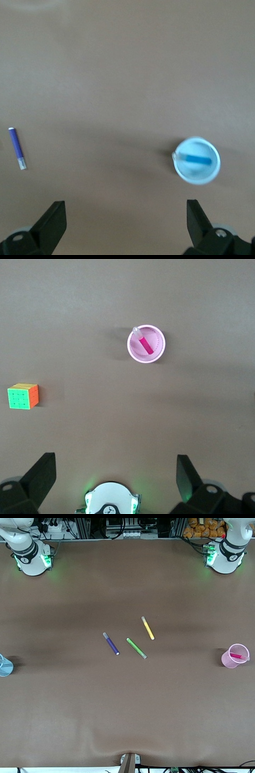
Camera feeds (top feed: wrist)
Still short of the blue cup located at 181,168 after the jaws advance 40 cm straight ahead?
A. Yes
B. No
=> B
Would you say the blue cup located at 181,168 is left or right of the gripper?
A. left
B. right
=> B
